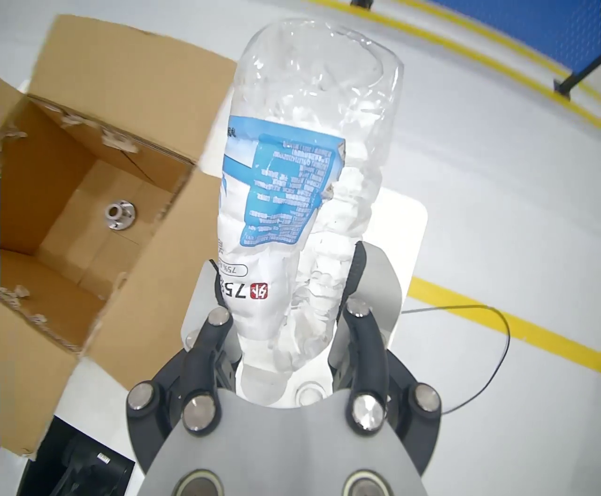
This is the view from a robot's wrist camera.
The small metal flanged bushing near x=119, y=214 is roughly 5.5 centimetres across.
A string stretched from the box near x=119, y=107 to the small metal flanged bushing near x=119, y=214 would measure 20.2 centimetres.
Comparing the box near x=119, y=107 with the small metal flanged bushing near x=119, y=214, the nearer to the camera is the box.
